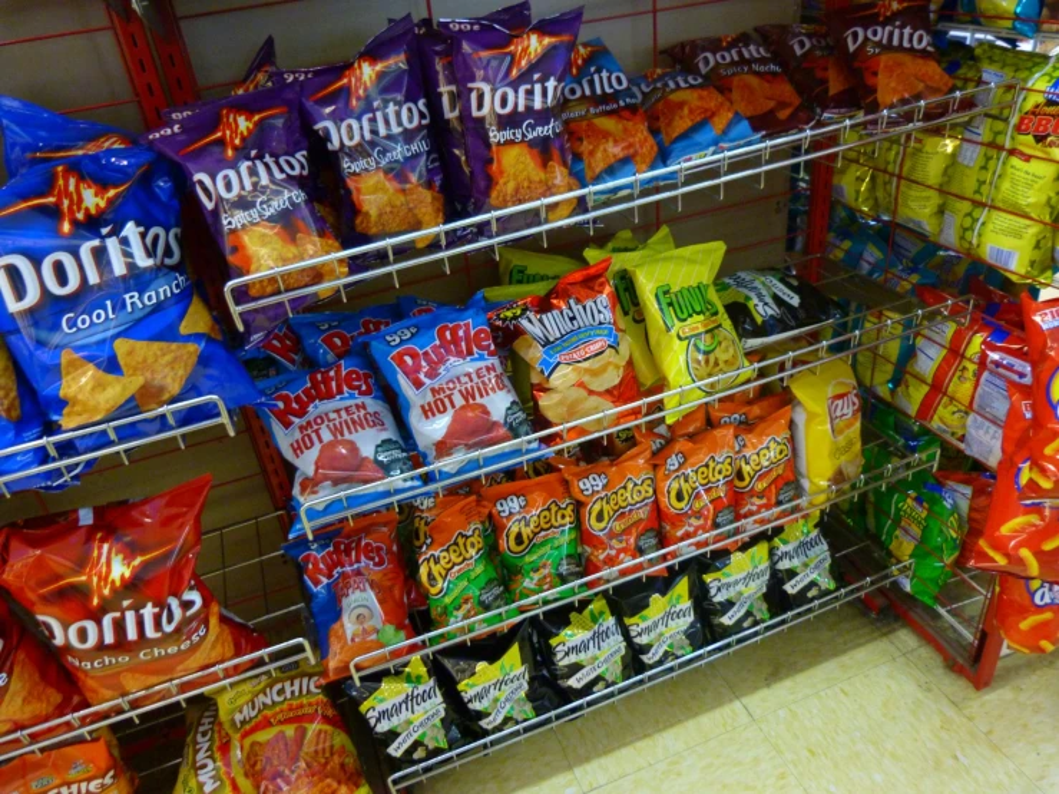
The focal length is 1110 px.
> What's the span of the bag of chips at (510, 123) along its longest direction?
It comes to about 8.0 in.
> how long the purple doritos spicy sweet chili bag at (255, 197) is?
8.5 in.
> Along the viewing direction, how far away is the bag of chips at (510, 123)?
Close to 44.8 in.
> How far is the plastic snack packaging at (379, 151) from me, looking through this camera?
Roughly 44.6 in.
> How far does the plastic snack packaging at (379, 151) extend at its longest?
About 8.3 in.
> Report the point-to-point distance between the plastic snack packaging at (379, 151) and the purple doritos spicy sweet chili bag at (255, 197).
They're about 5.2 in apart.
